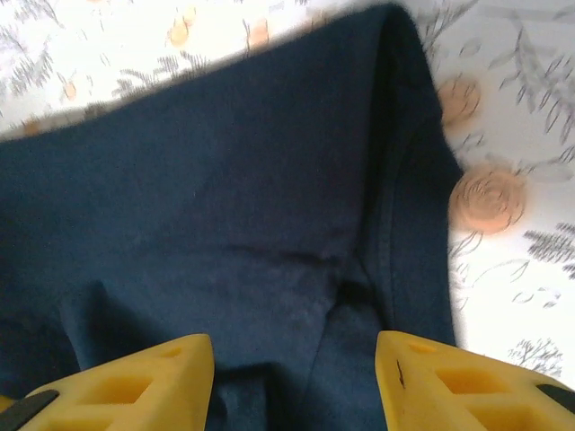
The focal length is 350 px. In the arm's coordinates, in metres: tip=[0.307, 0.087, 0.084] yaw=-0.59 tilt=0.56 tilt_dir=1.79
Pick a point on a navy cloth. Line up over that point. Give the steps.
Navy cloth: pixel (256, 206)
Going straight down, the gripper lands at: (355, 286)
Gap right in the picture ≈ -0.044 m
Gap up in the picture ≈ 0.035 m
Picture right, in the arm's axes = (cos(yaw), sin(yaw)) = (cos(-0.59), sin(-0.59)) = (0.831, -0.556)
Picture up, in the arm's axes = (-sin(yaw), cos(yaw)) = (0.556, 0.831)
Move = gap right * picture right + gap up * picture up = -0.044 * (0.831, -0.556) + 0.035 * (0.556, 0.831) = (-0.017, 0.054) m
New position = tip + move = (0.307, 0.087) + (-0.017, 0.054) = (0.290, 0.141) m
Distance to move = sqrt((-0.017)^2 + 0.054^2) = 0.057 m
Lined up already (within 0.02 m)? 0.057 >= 0.02, so no
